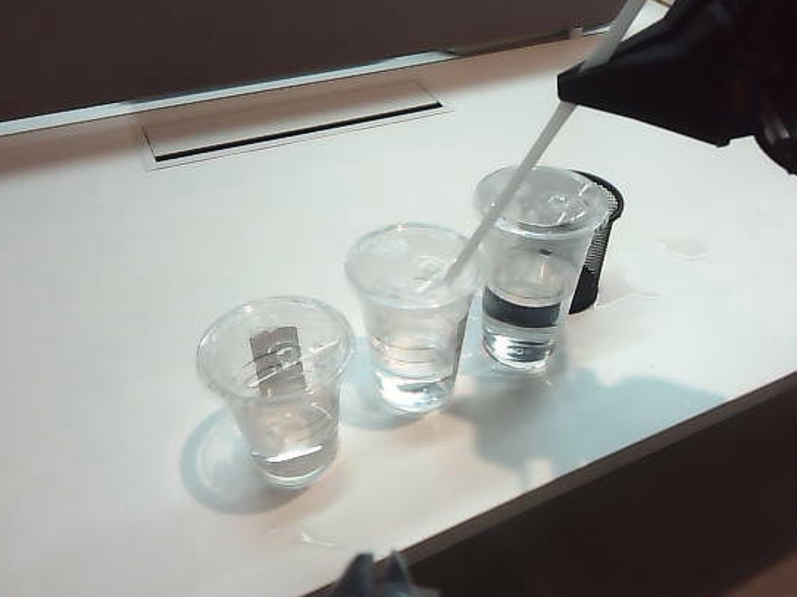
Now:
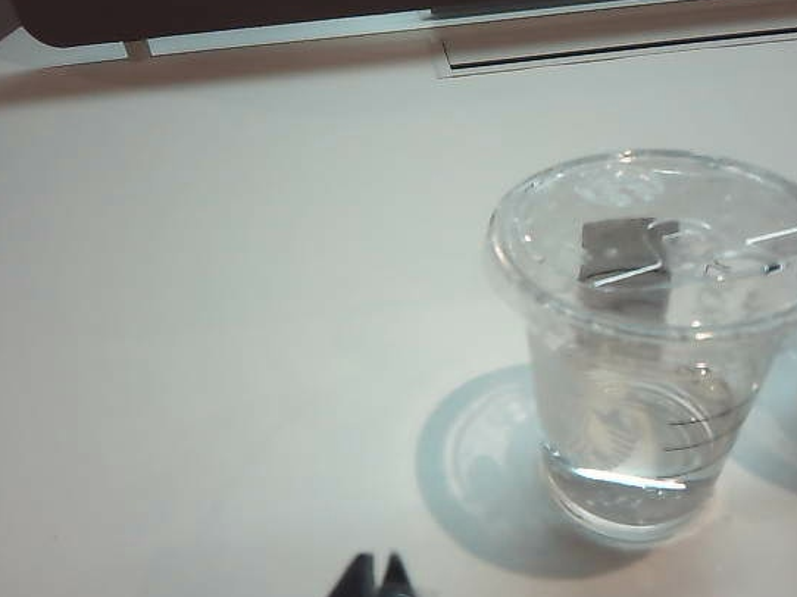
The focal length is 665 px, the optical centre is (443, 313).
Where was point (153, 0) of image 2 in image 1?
out of view
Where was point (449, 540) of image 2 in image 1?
[207, 509]
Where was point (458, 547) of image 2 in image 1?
[212, 511]
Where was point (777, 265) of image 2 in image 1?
[332, 351]
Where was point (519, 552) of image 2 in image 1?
[245, 504]
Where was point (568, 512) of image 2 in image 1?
[269, 479]
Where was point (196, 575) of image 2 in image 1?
[62, 566]
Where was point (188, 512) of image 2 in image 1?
[45, 536]
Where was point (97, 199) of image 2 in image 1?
out of view
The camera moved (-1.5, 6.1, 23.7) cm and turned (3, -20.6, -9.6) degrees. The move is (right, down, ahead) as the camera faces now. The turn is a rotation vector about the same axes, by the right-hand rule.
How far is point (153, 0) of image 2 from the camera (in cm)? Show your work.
In image 1: out of view, so can't triangulate
Depth ≈ 67.0 cm
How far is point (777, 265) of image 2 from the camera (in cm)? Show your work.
In image 1: (332, 351)
Lens distortion: small
Without the rotation = (332, 351) rotated by (-3, 20.6, 9.6) degrees = (565, 388)
Shift in x = 565 - 777 = -212 px
Pixels from centre = 565 - 443 = 122 px
Depth = (focal length * move right - pixels from centre * move ahead) / shift = (665 * (-1.5) - 122 * 23.7) / (-212) = (-997.5 - 2891.4) / (-212) = -3888.9 / (-212) = 18.3 cm
